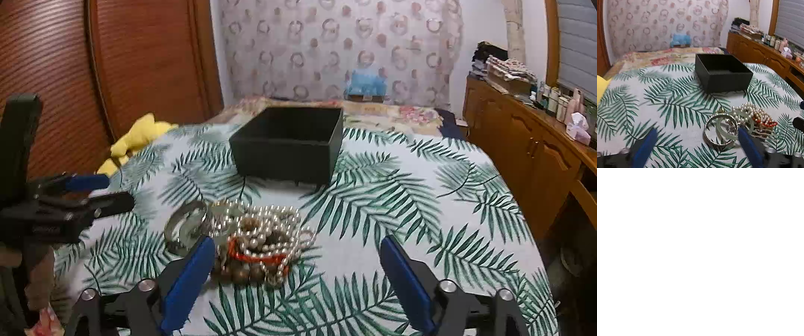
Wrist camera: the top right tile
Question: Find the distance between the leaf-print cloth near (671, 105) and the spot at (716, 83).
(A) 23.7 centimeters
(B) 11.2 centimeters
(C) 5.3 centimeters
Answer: B

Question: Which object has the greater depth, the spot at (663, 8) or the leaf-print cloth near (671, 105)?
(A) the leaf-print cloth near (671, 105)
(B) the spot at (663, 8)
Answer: B

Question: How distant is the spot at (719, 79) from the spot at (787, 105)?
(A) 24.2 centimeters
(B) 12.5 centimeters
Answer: A

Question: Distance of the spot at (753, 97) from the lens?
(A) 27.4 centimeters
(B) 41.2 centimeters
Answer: A

